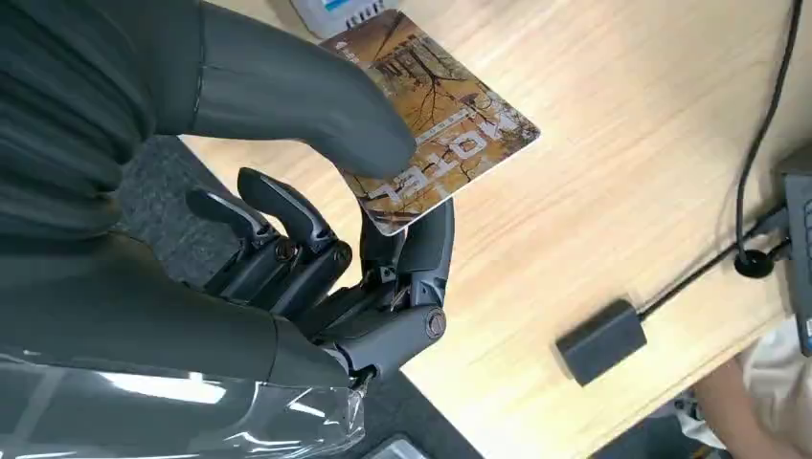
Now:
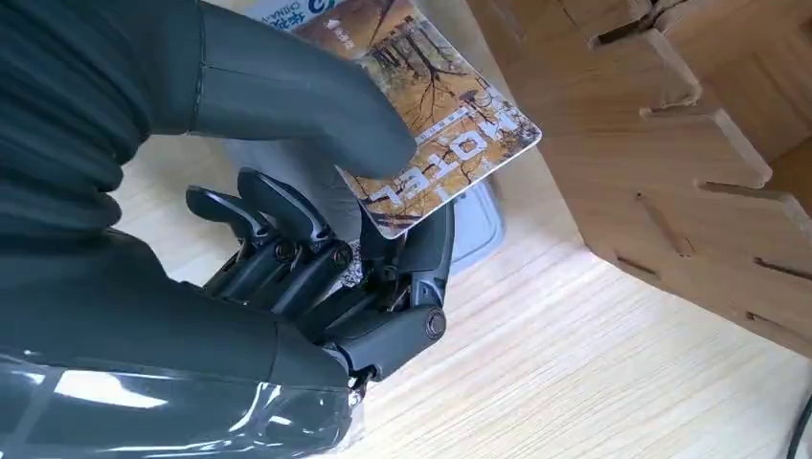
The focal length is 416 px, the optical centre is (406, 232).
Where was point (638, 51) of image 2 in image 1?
out of view
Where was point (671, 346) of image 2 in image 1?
[640, 78]
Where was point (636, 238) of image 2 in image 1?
out of view
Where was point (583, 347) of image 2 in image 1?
[560, 78]
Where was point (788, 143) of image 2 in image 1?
out of view
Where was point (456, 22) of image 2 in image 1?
out of view
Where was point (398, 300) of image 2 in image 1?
moved
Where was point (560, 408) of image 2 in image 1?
[543, 141]
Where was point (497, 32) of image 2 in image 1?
out of view
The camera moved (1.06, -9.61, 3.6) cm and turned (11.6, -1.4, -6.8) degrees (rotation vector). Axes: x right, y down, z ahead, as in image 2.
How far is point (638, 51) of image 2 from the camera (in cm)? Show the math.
In image 1: out of view, so can't triangulate
Depth by eye: about 11.0 cm
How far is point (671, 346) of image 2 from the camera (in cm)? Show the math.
In image 1: (640, 78)
Lens distortion: small
Corrected for the turn = (640, 78) rotated by (-11.6, 1.4, 6.8) degrees = (654, 194)
Parallax in y = 194 - 346 = -152 px
Pixels from centre = 194 - 232 = -38 px
Depth = (focal length * move down - pixels from centre * move ahead) / parallax = (416 * (-9.61) - (-38) * 3.6) / (-152) = (-3997.76 - (-136.8)) / (-152) = -3860.96 / (-152) = 25.4 cm
